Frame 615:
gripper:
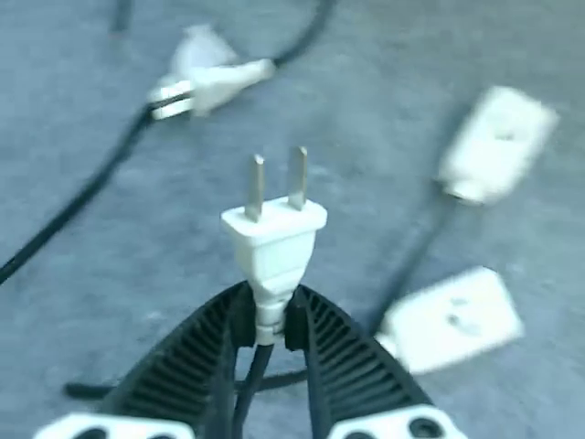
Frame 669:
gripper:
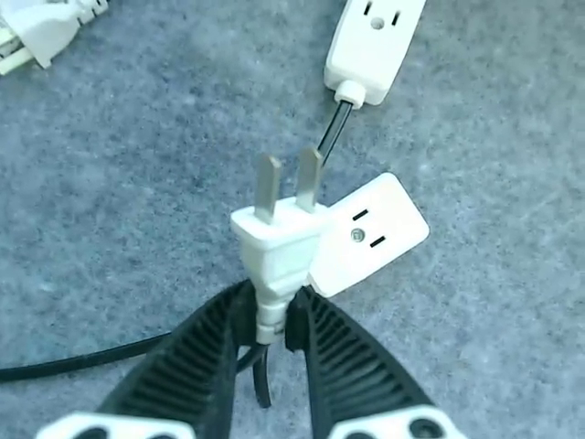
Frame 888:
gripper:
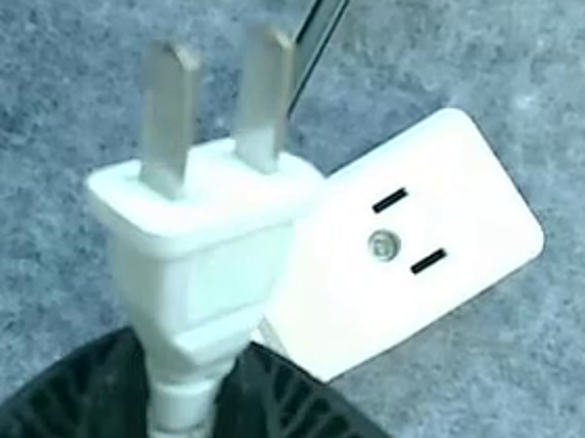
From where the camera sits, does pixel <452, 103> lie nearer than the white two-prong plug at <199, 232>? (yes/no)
no
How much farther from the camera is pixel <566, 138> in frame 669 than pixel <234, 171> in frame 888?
7.3 cm
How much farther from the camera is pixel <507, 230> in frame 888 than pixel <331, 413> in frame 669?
7.5 cm
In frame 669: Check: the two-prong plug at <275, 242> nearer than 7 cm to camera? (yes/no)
no
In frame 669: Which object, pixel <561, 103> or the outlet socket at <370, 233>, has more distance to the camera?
pixel <561, 103>
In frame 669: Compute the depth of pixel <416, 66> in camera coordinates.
18.0 cm
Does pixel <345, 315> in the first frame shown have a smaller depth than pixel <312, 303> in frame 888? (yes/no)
yes
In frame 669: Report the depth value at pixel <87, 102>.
17.1 cm
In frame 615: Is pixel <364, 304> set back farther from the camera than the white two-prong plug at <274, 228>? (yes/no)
yes
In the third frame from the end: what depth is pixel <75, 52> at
19.6 cm
